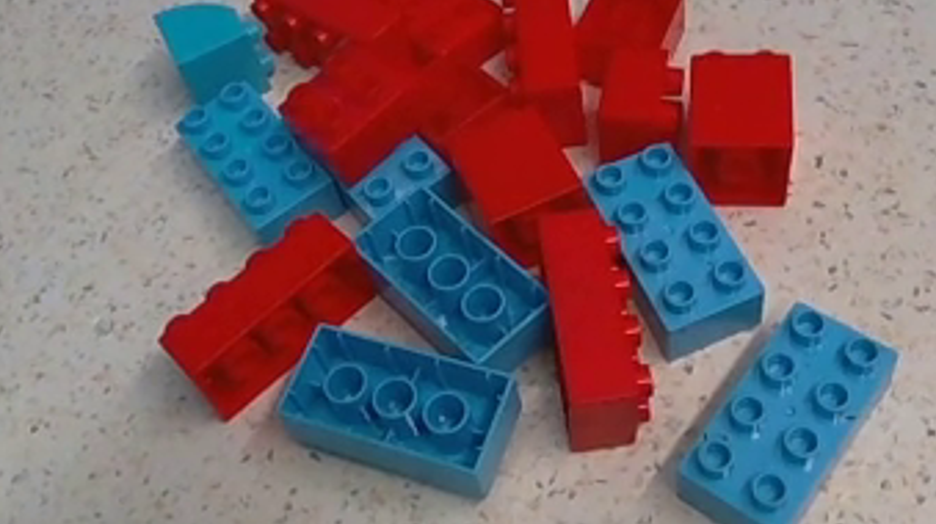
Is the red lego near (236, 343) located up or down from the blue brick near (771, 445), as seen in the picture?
up
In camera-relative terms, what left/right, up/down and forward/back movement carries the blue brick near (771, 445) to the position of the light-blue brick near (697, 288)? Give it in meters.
0.014 to the left, 0.041 up and 0.025 forward
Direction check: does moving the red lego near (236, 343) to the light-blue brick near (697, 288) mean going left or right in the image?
right
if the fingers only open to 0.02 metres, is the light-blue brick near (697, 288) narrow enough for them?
no
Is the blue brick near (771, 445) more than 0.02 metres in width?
yes
